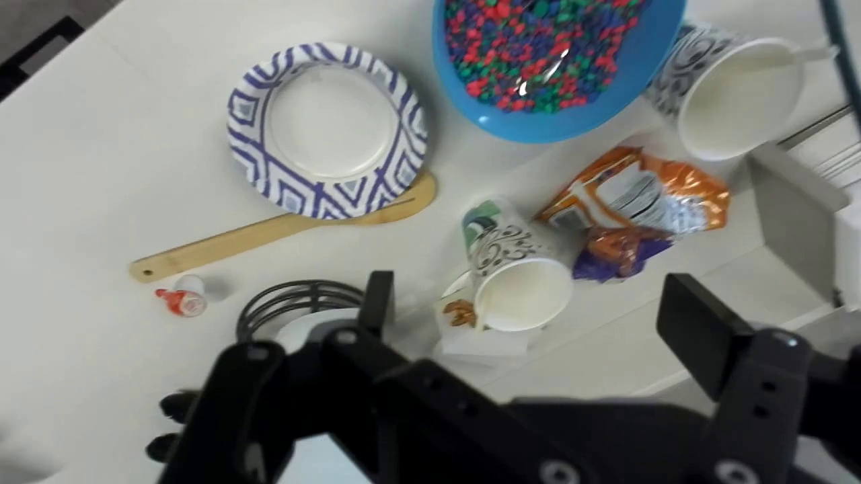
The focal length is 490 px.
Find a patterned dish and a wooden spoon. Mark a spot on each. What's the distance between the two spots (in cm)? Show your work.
Patterned dish: at (327, 133), depth ~ 41.1 cm
Wooden spoon: at (159, 266), depth ~ 46.6 cm
Gap across the image ~ 20.4 cm
Depth gap = 46.6 - 41.1 = 5.5 cm
Straight-line distance = sqrt(gap across the image**2 + depth gap**2) = sqrt(20.4**2 + 5.5**2) = 21.1 cm
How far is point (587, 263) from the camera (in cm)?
53.4
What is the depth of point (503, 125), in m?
0.376
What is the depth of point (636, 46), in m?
0.368
